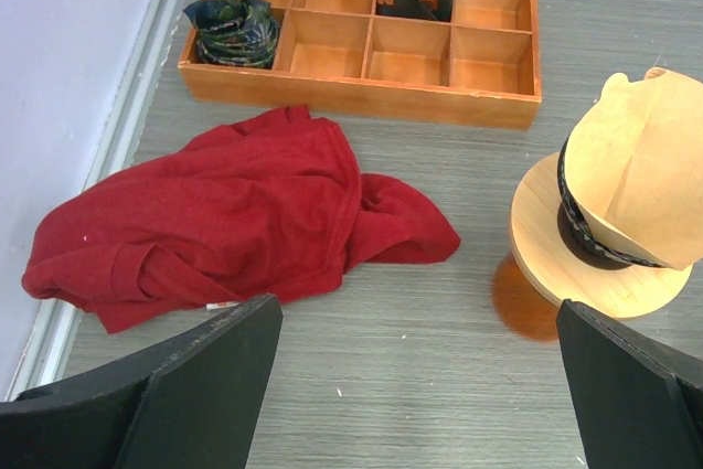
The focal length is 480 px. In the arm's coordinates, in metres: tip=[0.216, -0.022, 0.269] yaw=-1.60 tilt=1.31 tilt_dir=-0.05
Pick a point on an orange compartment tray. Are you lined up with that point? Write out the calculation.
Orange compartment tray: pixel (365, 89)
Where the gripper would land if lowered vertically: (395, 409)
Gap right in the image: about -0.038 m
Gap up in the image: about 0.286 m
Image right, in the arm's axes = (cos(yaw), sin(yaw)) = (cos(-1.60), sin(-1.60)) = (-0.029, -1.000)
Image up, in the arm's axes = (-sin(yaw), cos(yaw)) = (1.000, -0.029)
Move = gap right * image right + gap up * image up = -0.038 * (-0.029, -1.000) + 0.286 * (1.000, -0.029) = (0.287, 0.030) m
Goal = tip + move = (0.216, -0.022) + (0.287, 0.030) = (0.503, 0.008) m
Distance to move = sqrt(0.287^2 + 0.030^2) = 0.289 m
Lined up (within 0.02 m)? 0.289 >= 0.02, so no
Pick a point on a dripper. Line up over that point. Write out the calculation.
Dripper: pixel (593, 241)
Where the gripper would land if lowered vertically: (395, 409)
Gap right in the image: about 0.096 m
Gap up in the image: about 0.064 m
Image right, in the arm's axes = (cos(yaw), sin(yaw)) = (cos(-1.60), sin(-1.60)) = (-0.029, -1.000)
Image up, in the arm's axes = (-sin(yaw), cos(yaw)) = (1.000, -0.029)
Move = gap right * image right + gap up * image up = 0.096 * (-0.029, -1.000) + 0.064 * (1.000, -0.029) = (0.061, -0.098) m
Goal = tip + move = (0.216, -0.022) + (0.061, -0.098) = (0.277, -0.120) m
Distance to move = sqrt(0.061^2 + (-0.098)^2) = 0.115 m
Lined up before moving (within 0.02 m)? 0.115 >= 0.02, so no
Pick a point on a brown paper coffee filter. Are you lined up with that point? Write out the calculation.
Brown paper coffee filter: pixel (667, 178)
Where the gripper would land if lowered vertically: (395, 409)
Gap right in the image: about 0.150 m
Gap up in the image: about 0.109 m
Image right, in the arm's axes = (cos(yaw), sin(yaw)) = (cos(-1.60), sin(-1.60)) = (-0.029, -1.000)
Image up, in the arm's axes = (-sin(yaw), cos(yaw)) = (1.000, -0.029)
Move = gap right * image right + gap up * image up = 0.150 * (-0.029, -1.000) + 0.109 * (1.000, -0.029) = (0.105, -0.153) m
Goal = tip + move = (0.216, -0.022) + (0.105, -0.153) = (0.321, -0.175) m
Distance to move = sqrt(0.105^2 + (-0.153)^2) = 0.186 m
Lined up (within 0.02 m)? 0.186 >= 0.02, so no
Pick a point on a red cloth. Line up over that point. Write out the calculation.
Red cloth: pixel (210, 228)
Where the gripper would land if lowered vertically: (395, 409)
Gap right in the image: about -0.149 m
Gap up in the image: about 0.124 m
Image right, in the arm's axes = (cos(yaw), sin(yaw)) = (cos(-1.60), sin(-1.60)) = (-0.029, -1.000)
Image up, in the arm's axes = (-sin(yaw), cos(yaw)) = (1.000, -0.029)
Move = gap right * image right + gap up * image up = -0.149 * (-0.029, -1.000) + 0.124 * (1.000, -0.029) = (0.128, 0.145) m
Goal = tip + move = (0.216, -0.022) + (0.128, 0.145) = (0.344, 0.123) m
Distance to move = sqrt(0.128^2 + 0.145^2) = 0.193 m
Lined up before moving (within 0.02 m)? 0.193 >= 0.02, so no
